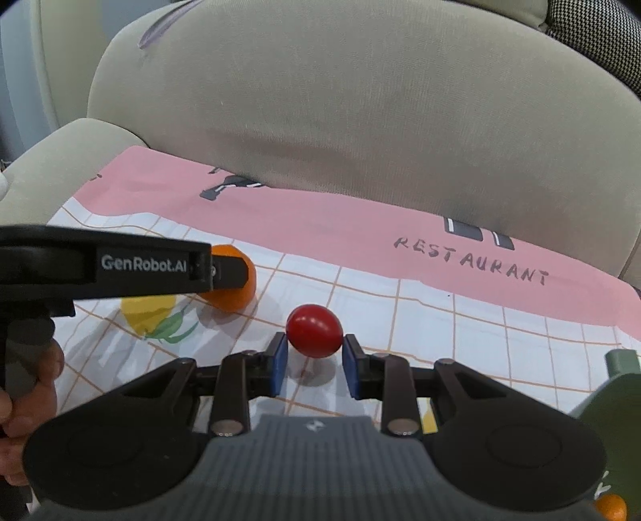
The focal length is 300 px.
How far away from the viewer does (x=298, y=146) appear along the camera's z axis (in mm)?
328

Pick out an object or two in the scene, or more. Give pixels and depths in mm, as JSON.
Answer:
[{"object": "cloth", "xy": [440, 320], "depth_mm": 207}, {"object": "red tomato", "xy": [315, 330], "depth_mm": 134}]

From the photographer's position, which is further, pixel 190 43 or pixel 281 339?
pixel 190 43

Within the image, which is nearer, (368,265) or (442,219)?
(368,265)

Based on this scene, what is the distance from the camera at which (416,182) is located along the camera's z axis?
1.000 feet

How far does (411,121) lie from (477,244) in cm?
14.6

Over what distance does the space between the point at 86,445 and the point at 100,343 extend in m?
0.178

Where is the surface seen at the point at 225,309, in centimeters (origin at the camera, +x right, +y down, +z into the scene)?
(-5.8, 2.5, 18.3)

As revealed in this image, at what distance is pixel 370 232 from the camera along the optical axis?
27.8 centimetres

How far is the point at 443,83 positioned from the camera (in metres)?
0.252

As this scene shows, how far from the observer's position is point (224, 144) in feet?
1.160

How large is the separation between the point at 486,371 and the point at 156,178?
0.409 meters

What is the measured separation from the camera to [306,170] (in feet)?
1.107

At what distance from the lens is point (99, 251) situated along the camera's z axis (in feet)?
0.212

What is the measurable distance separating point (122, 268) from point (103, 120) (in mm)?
550

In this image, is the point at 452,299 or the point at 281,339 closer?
the point at 281,339

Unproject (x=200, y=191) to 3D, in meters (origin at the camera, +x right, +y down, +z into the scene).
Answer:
(-0.125, -0.084, 0.299)

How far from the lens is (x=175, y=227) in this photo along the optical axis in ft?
0.871
